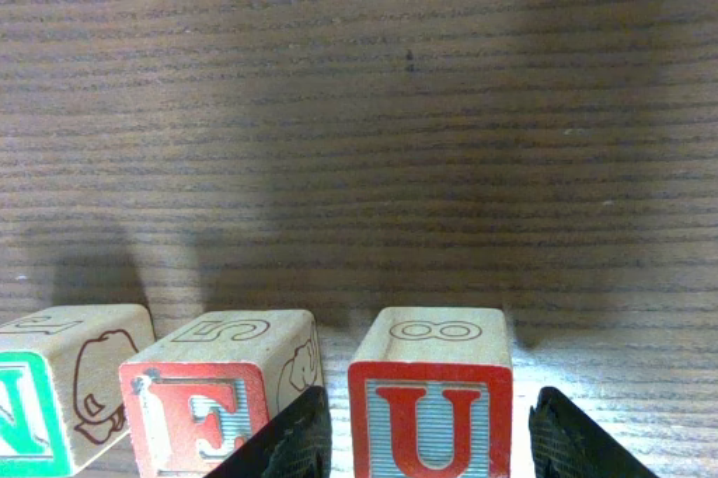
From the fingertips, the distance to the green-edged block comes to 8.4cm.
